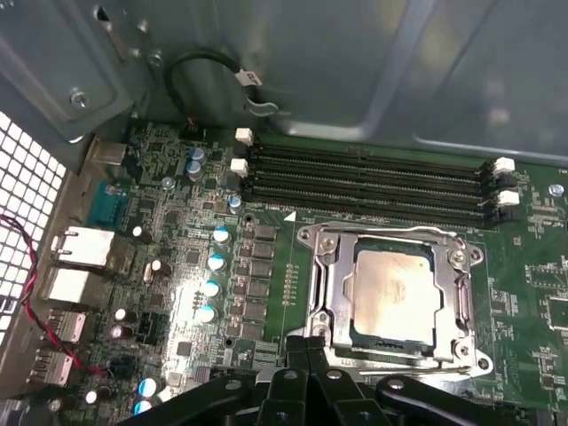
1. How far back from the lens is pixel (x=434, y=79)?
16.4cm.
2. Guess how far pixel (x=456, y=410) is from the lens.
9.2cm.
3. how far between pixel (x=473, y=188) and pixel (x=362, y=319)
10.2cm.
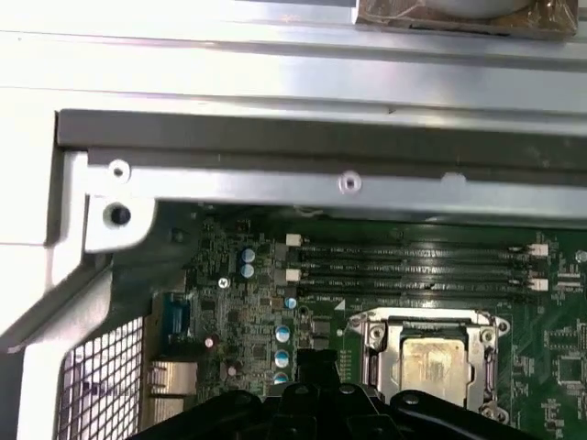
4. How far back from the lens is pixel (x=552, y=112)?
26.2cm.
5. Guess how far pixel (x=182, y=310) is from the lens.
21.8cm.
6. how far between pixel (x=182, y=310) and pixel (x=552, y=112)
29.1cm.
